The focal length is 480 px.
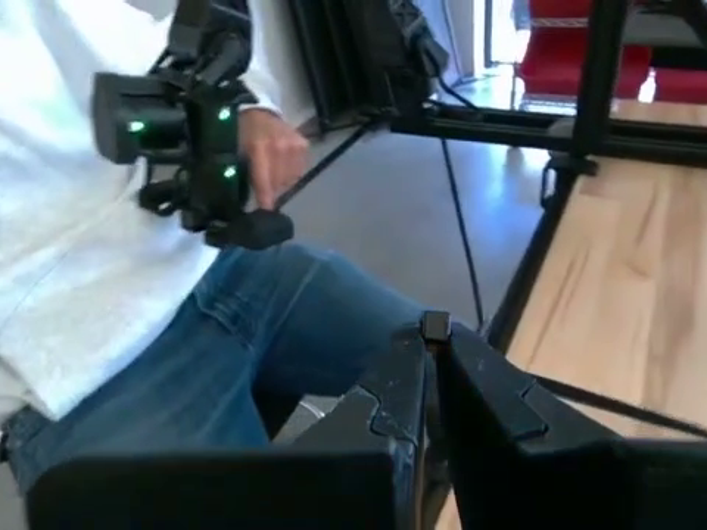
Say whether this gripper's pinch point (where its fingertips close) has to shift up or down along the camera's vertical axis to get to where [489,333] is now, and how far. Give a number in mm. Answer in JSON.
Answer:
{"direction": "down", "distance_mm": 37}

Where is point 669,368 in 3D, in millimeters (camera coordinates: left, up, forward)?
(-228, -75, 325)

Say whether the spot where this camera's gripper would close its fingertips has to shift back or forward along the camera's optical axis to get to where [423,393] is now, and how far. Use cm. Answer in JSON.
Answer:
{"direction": "back", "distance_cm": 3.7}

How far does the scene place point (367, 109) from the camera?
2.73 m

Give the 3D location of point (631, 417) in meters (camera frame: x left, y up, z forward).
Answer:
(-0.185, -0.102, 0.302)

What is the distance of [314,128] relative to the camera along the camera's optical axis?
2706 mm

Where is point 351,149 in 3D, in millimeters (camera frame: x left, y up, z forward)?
(7, 590, 2445)

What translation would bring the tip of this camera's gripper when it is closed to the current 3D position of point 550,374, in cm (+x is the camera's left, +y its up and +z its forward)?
(-12.5, -6.2, 23.1)

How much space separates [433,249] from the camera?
1697 mm

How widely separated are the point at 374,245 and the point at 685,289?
4.649ft

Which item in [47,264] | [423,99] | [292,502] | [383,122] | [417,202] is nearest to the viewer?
[292,502]

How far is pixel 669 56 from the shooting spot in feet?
2.51

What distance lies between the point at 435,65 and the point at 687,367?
0.47 m

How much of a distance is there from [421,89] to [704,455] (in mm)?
665

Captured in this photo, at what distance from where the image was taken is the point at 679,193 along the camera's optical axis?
0.48m

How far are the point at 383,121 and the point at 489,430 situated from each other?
2.72m

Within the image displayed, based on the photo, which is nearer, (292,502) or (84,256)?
(292,502)

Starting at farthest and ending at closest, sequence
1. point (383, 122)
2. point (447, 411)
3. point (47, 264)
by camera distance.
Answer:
1. point (383, 122)
2. point (47, 264)
3. point (447, 411)

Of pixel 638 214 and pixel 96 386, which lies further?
pixel 638 214

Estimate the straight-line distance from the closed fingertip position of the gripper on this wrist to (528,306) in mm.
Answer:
314

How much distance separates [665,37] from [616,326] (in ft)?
2.14

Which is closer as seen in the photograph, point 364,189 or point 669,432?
point 669,432

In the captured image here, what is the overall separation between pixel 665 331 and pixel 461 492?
0.35 meters

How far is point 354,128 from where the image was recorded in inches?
103.64

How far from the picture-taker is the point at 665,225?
445mm

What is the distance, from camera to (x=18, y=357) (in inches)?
14.06

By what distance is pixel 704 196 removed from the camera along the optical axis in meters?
0.47
